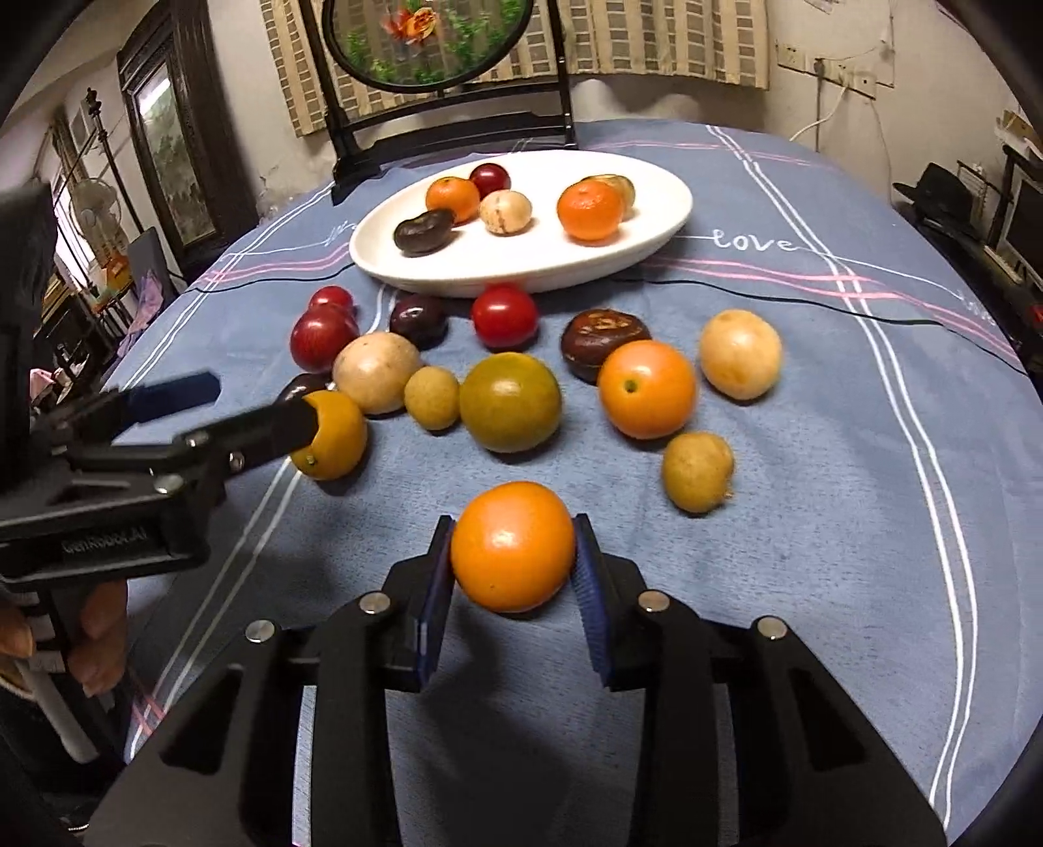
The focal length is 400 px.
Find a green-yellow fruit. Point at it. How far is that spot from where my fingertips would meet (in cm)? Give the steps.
Where the fingertips would meet: pixel (519, 536), depth ~ 12.9 cm
Green-yellow fruit: pixel (510, 402), depth ~ 13.8 cm
Forward = object depth - fingertip depth = 13.8 - 12.9 = 0.9 cm
Right of the fingertips ~ -0.3 cm
Down from the fingertips ~ -4.4 cm
Distance = sqrt(forward**2 + right**2 + down**2) = sqrt(0.9**2 + (-0.3)**2 + (-4.4)**2) = 4.5 cm
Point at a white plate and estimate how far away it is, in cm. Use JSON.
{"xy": [659, 215], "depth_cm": 24.9}
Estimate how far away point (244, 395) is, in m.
0.218
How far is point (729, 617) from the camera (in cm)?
10.4
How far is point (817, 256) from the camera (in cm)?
20.8
